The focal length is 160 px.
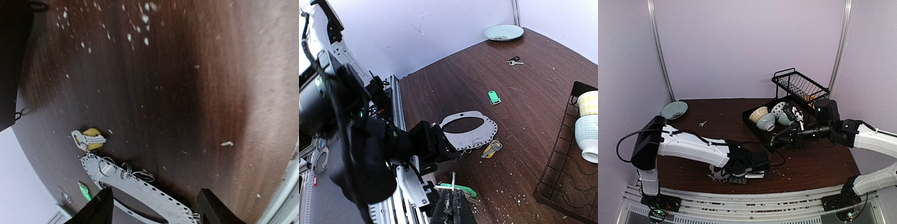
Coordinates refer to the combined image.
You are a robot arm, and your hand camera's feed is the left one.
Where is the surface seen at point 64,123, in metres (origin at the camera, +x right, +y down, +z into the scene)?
(-0.115, 0.009, 0.180)

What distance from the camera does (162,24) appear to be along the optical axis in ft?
0.267

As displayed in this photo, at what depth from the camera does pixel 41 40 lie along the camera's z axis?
13.4cm

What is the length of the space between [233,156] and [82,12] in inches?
6.27

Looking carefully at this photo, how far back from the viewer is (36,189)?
1.647 ft

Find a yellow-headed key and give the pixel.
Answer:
[88,138]

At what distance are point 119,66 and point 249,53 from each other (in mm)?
85

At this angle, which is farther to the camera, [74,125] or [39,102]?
[39,102]

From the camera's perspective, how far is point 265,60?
0.215 feet

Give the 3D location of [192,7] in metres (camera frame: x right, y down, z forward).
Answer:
(0.021, -0.059, 0.070)

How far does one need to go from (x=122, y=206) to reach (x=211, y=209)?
193 millimetres

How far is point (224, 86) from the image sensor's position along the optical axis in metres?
0.083

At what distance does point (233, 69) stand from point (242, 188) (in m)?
0.097

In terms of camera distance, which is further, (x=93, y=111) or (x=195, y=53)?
(x=93, y=111)

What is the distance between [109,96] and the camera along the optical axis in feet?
0.408

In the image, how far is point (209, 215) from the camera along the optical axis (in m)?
0.071

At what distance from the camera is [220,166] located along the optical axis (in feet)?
0.354

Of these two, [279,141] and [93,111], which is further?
[93,111]
